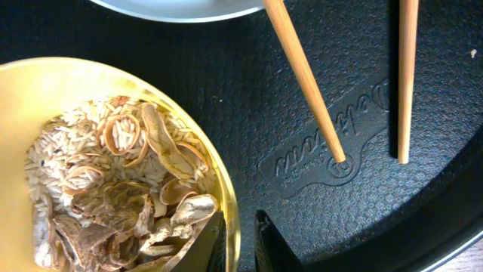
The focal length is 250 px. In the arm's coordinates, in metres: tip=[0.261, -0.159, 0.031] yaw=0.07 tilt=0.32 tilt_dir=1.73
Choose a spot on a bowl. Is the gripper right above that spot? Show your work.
Bowl: at (46, 83)
Going straight down, the gripper lands at: (243, 188)
Error right in the image ≈ -0.084 m
Error up in the image ≈ 0.054 m
Image right, in the arm's axes = (cos(yaw), sin(yaw)) = (cos(0.07), sin(0.07)) = (0.998, 0.070)
Image up, in the arm's axes = (-sin(yaw), cos(yaw)) = (-0.070, 0.998)
Move = error right × image right + error up × image up = -0.084 × (0.998, 0.070) + 0.054 × (-0.070, 0.998) = (-0.088, 0.048) m
New position = tip + move = (0.261, -0.159) + (-0.088, 0.048) = (0.173, -0.111) m
Distance to move = √((-0.088)² + 0.048²) = 0.100 m
Lined up (within 0.02 m)? 0.100 ≥ 0.02, so no
